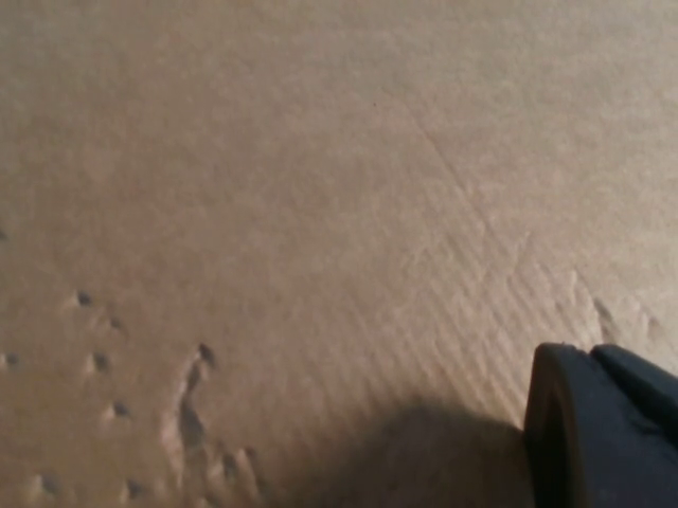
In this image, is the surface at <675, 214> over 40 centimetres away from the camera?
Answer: no
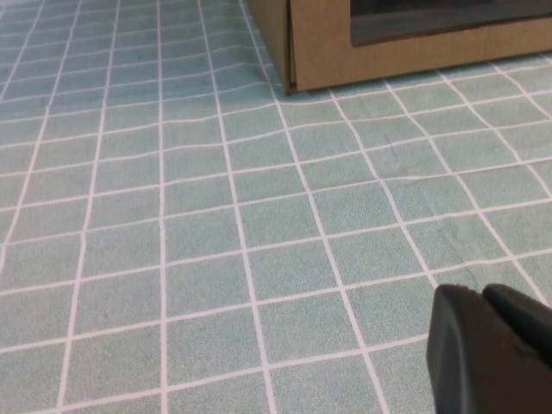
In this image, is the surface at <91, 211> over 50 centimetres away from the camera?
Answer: no
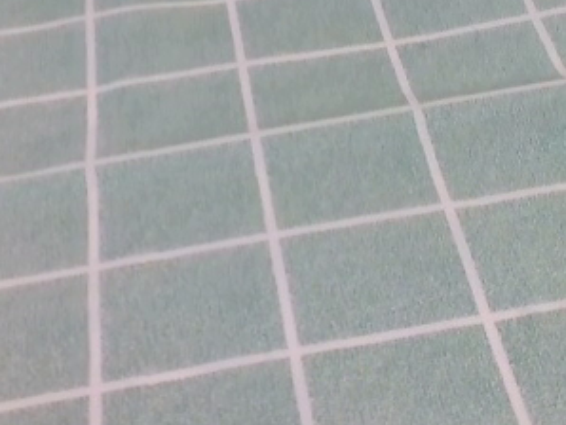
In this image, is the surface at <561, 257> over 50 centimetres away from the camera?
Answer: no
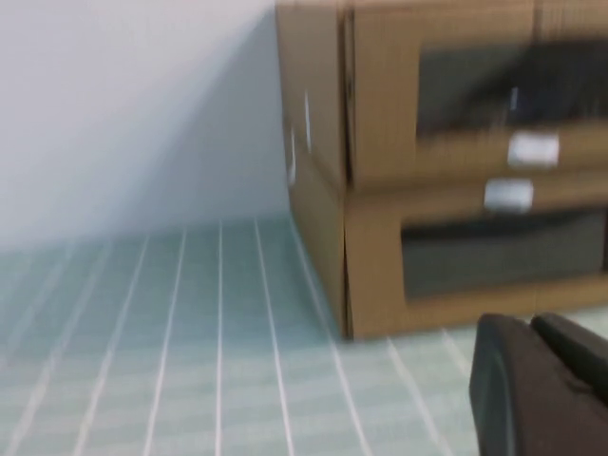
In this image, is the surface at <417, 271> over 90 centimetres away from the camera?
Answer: no
